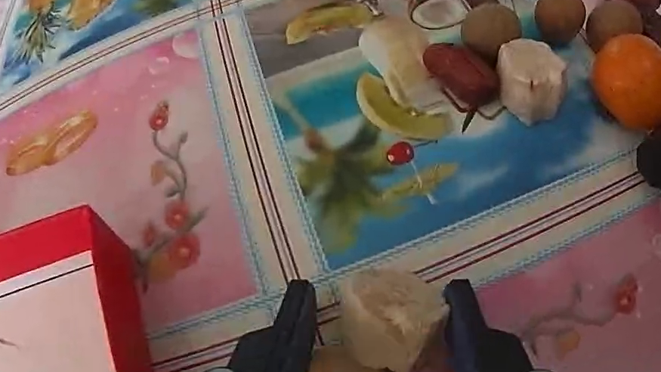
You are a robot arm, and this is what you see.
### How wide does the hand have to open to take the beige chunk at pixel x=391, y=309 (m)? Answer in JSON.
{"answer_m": 0.025}

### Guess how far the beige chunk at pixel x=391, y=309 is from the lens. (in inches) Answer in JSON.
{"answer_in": 4.1}

